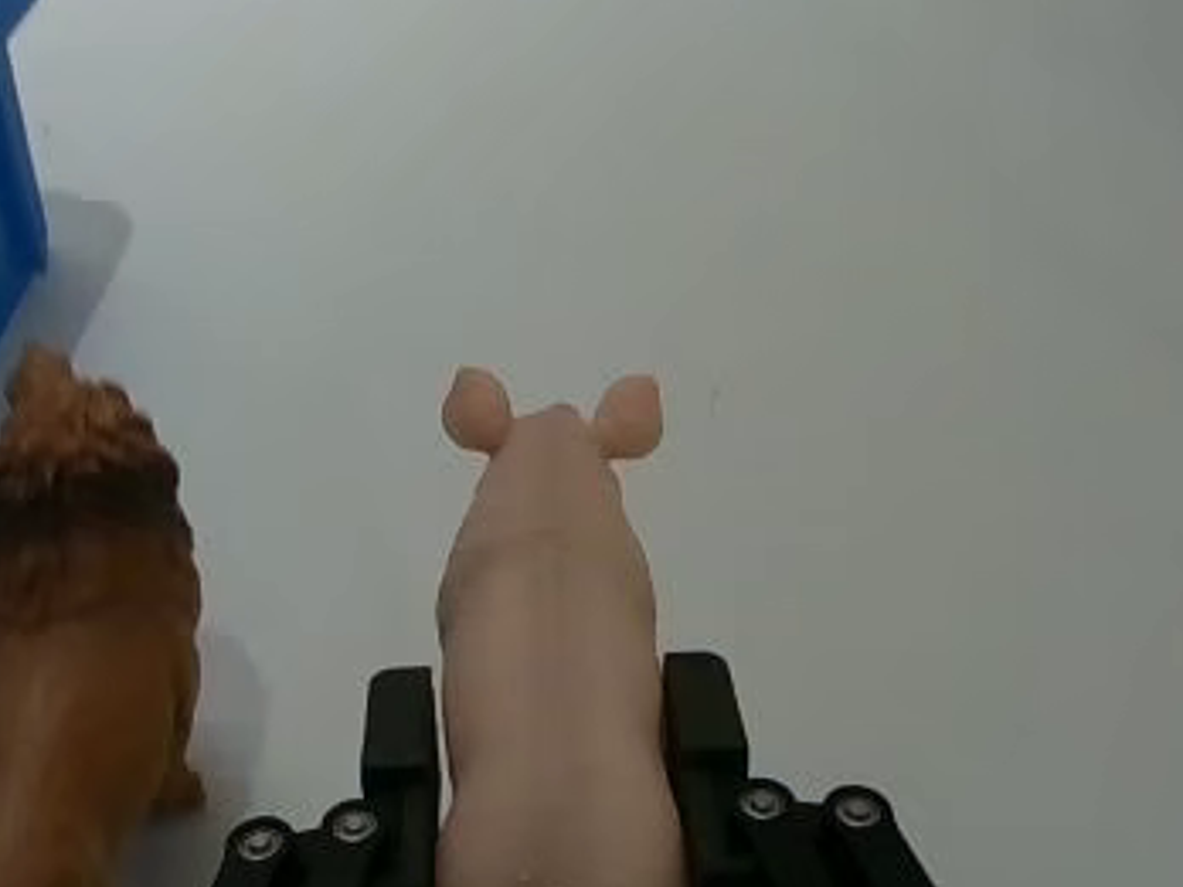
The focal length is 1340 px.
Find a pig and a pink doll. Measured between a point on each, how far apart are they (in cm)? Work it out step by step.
Pig: pixel (542, 671), depth ≈ 15.8 cm
Pink doll: pixel (542, 569), depth ≈ 16.7 cm
Offset across the image ≈ 1.1 cm
Depth offset = 16.7 - 15.8 = 0.9 cm
Distance = √(offset across the image² + depth offset²) = √(1.1² + 0.9²) = 1.4 cm
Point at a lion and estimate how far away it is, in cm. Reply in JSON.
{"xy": [73, 640], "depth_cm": 17.1}
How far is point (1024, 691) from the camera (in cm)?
23.8
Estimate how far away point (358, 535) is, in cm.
25.9
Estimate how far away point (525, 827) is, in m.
0.14
